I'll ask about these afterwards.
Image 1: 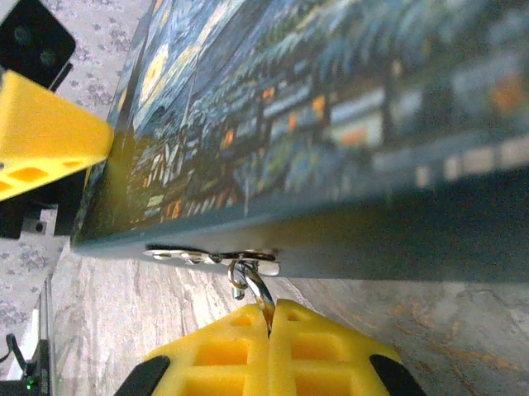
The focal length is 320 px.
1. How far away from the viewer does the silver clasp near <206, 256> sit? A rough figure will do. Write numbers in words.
nine centimetres
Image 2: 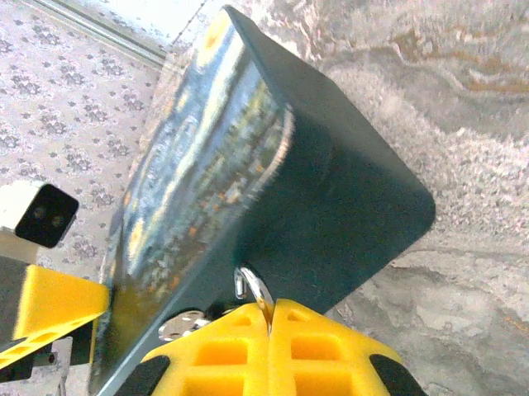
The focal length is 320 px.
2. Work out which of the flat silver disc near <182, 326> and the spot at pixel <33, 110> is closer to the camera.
the flat silver disc near <182, 326>
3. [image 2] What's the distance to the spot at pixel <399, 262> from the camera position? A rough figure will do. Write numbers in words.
thirteen centimetres
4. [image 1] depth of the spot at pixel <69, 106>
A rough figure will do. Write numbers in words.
twelve centimetres
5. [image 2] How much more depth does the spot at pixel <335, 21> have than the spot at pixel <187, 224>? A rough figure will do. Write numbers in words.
ten centimetres
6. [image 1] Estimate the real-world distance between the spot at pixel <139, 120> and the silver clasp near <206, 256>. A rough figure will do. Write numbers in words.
six centimetres
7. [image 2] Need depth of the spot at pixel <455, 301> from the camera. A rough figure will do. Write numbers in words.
eleven centimetres
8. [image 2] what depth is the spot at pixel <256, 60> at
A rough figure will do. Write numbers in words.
eleven centimetres
